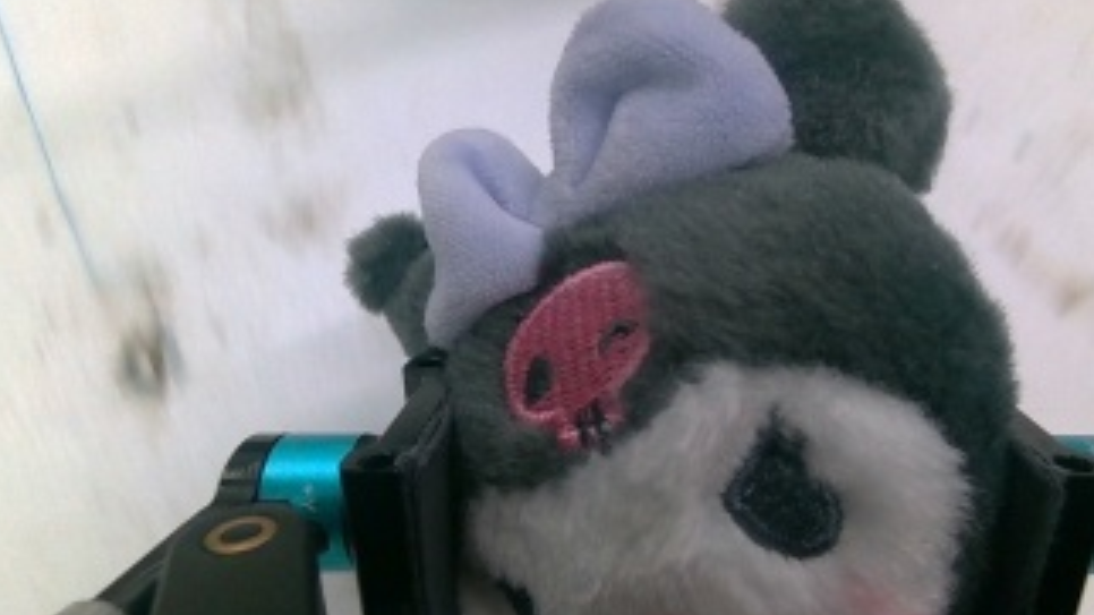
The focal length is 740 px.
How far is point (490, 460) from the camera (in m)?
0.09
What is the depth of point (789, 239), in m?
0.08
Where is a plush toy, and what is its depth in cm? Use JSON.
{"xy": [708, 310], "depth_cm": 7.7}
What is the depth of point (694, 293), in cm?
7.7
